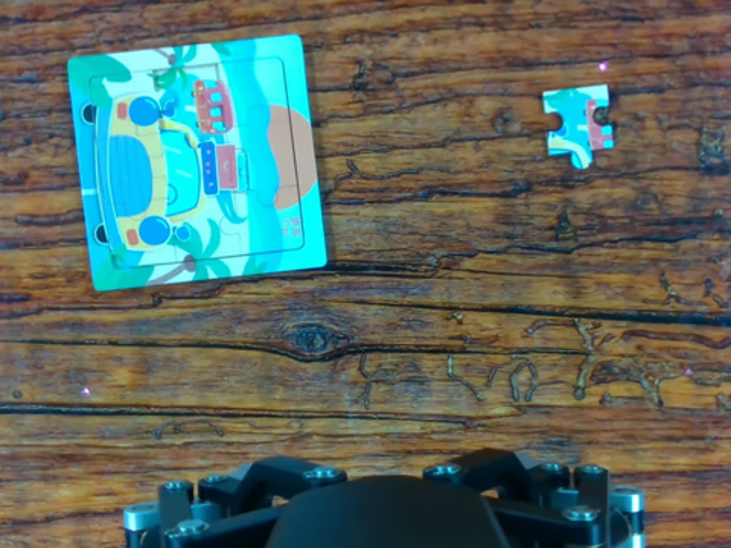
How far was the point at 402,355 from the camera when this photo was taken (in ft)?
1.464

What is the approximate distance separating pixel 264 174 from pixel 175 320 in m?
0.110

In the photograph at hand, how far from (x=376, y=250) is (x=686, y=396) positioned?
0.732ft

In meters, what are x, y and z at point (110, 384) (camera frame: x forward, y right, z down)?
(0.451, -0.164, 0.071)

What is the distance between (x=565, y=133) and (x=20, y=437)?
1.321ft

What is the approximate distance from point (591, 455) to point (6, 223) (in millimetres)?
406

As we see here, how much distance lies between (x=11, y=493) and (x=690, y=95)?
50.9 centimetres

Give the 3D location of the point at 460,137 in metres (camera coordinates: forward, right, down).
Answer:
(0.445, 0.062, -0.088)

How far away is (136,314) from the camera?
1.477 ft

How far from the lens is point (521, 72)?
444 millimetres

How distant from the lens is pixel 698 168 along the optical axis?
442mm

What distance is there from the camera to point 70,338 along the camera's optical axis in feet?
1.480

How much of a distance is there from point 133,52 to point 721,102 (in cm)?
37.8

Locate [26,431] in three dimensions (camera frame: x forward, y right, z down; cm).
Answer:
(45.2, -21.8, 10.2)

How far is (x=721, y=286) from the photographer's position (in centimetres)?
44.2

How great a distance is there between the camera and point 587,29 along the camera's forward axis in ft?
1.453

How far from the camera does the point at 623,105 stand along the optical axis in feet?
1.452

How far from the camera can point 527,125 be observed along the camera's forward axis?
1.457ft
